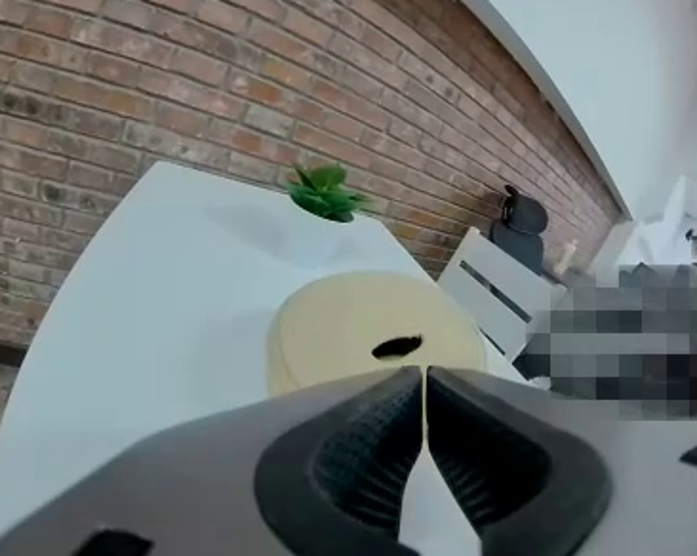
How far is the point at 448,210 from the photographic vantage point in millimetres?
1013

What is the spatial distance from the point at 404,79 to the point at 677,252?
3784mm

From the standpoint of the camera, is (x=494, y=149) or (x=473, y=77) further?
(x=494, y=149)

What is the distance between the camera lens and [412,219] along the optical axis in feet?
3.191

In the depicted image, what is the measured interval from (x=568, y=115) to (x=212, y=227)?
128.8 cm

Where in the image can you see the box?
(370, 326)

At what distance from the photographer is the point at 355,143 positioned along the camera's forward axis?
739mm

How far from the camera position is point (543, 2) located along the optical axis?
1.542ft

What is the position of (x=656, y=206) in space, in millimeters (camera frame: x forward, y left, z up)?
(1637, -2785, 542)

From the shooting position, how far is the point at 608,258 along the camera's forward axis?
1962 mm

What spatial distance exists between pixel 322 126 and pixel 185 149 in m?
0.335

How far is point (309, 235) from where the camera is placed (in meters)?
0.439

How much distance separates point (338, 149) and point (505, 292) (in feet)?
2.083

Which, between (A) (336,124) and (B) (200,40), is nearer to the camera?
(B) (200,40)

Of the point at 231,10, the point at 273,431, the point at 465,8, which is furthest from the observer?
the point at 465,8

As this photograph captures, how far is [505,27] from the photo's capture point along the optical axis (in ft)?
1.711

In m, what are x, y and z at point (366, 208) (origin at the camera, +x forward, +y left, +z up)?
(0.881, -0.052, 0.216)

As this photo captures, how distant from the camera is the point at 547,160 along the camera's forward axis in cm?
107.0
